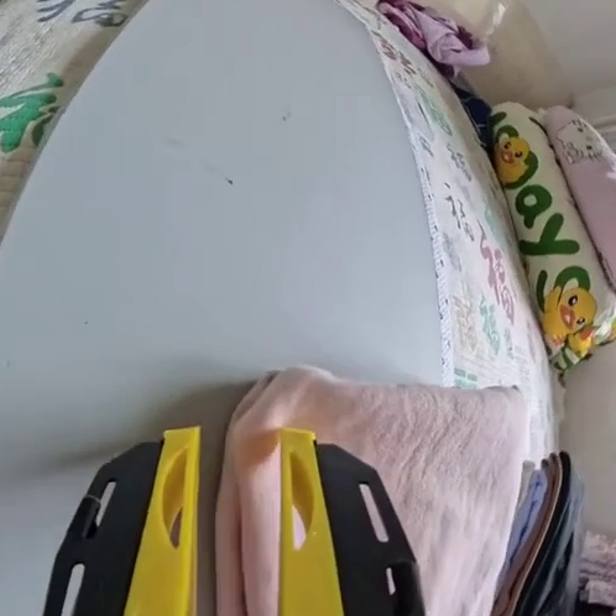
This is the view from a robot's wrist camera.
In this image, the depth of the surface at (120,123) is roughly 8.9 in.
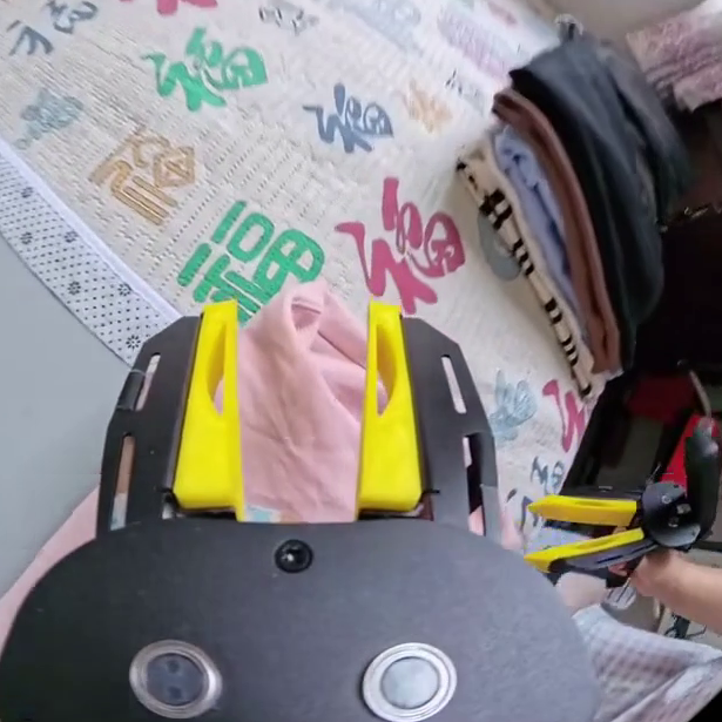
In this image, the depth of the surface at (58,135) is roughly 5.8 in.
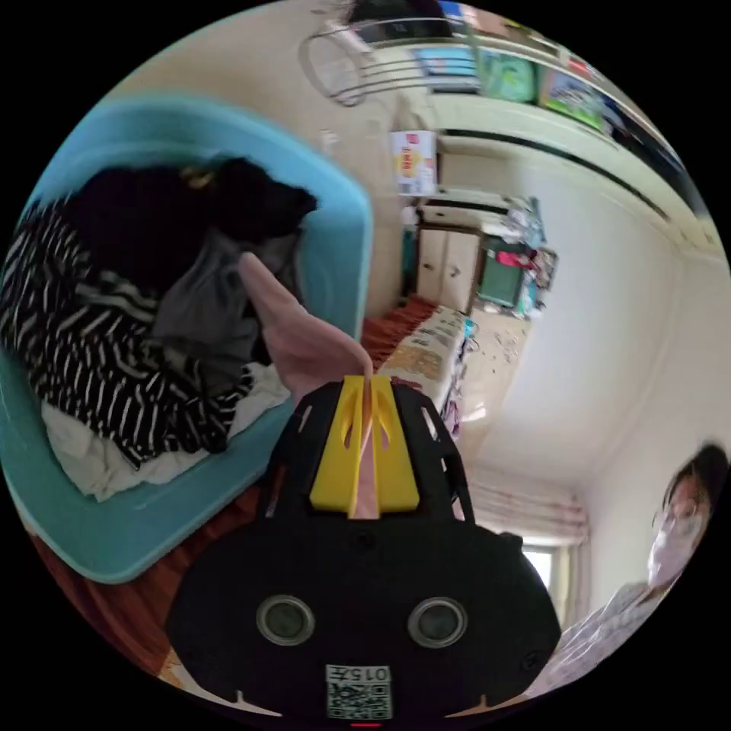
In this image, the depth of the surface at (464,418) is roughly 87.5 in.
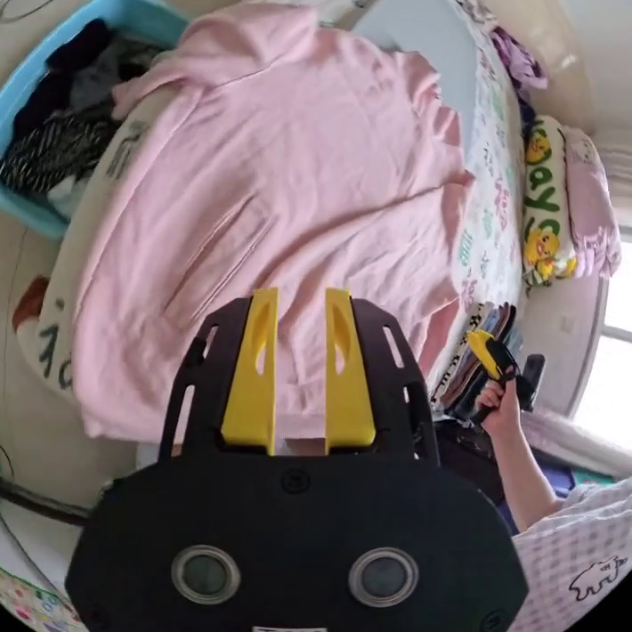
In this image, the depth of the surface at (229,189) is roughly 9.6 in.
